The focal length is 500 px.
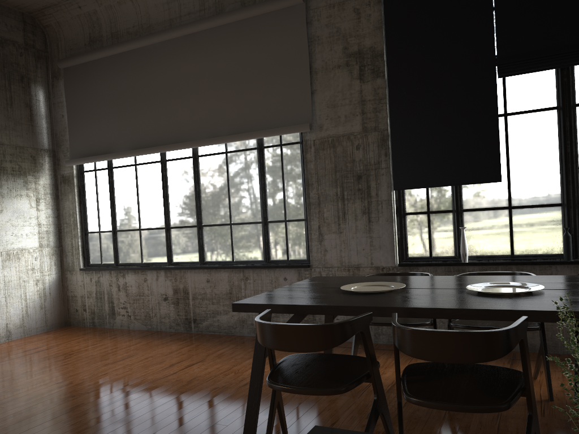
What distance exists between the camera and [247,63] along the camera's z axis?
6.83 m

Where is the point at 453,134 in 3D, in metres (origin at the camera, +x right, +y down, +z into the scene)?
(1.89, -1.14, 5.75)

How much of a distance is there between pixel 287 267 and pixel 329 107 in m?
2.15

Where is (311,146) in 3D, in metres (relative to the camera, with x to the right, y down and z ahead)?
(0.28, -1.13, 6.53)

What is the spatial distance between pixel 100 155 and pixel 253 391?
18.2ft

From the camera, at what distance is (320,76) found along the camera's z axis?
253 inches

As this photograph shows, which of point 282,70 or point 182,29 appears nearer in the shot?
point 282,70

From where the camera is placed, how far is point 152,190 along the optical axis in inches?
310

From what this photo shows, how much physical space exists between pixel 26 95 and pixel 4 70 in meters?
0.48

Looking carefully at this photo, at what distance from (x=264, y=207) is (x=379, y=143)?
1.83 m

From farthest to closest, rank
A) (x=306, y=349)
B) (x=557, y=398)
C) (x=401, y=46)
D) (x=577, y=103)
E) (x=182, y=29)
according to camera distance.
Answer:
(x=182, y=29)
(x=401, y=46)
(x=577, y=103)
(x=557, y=398)
(x=306, y=349)

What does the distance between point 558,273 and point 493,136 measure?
1.63 metres

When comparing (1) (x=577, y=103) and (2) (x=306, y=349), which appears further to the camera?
(1) (x=577, y=103)

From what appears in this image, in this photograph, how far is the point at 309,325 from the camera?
293 centimetres

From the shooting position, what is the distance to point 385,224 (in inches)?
242

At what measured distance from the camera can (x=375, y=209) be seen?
6.19m

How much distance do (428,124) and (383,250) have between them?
1.59m

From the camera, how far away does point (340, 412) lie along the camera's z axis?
13.6ft

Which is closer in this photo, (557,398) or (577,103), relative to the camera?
(557,398)

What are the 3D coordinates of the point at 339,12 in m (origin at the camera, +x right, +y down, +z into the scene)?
(0.63, -2.76, 6.26)

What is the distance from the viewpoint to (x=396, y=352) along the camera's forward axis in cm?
307

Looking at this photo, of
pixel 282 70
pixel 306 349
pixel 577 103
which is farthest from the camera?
pixel 282 70

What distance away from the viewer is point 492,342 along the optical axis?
2.53 metres
